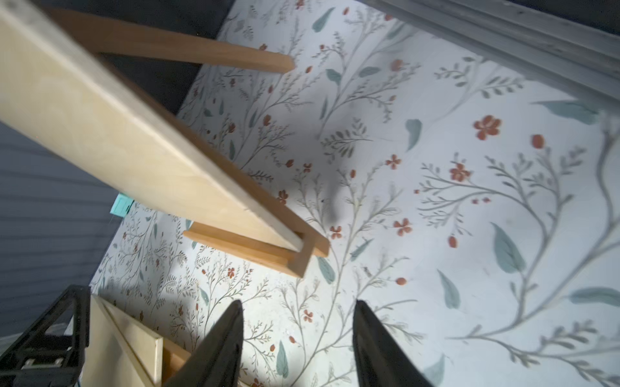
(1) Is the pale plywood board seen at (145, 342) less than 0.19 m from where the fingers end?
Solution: no
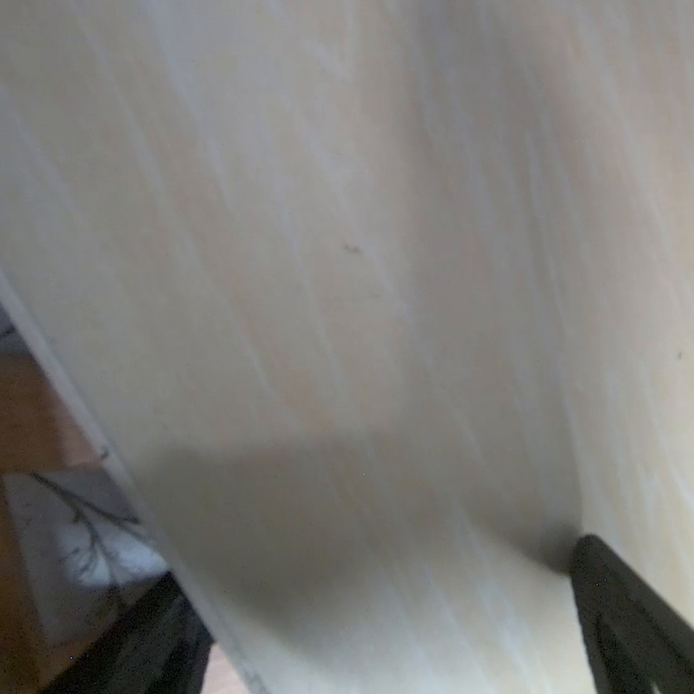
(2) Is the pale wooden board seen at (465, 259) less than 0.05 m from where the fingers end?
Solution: no
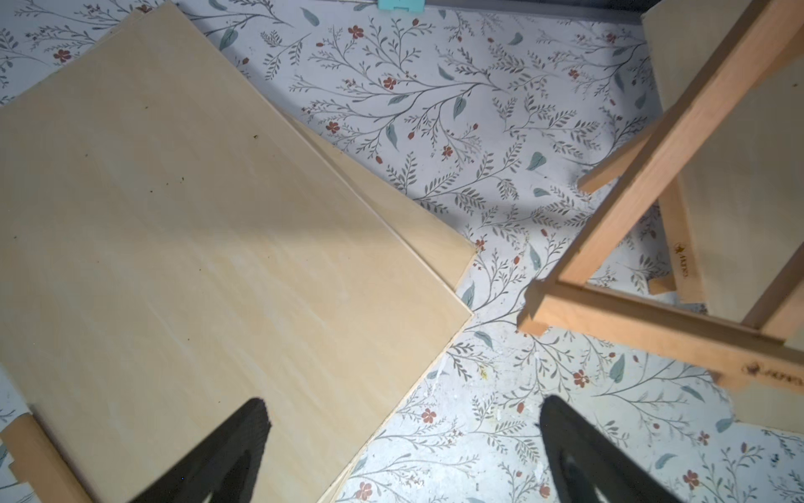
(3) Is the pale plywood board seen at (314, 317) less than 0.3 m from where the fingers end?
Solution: yes
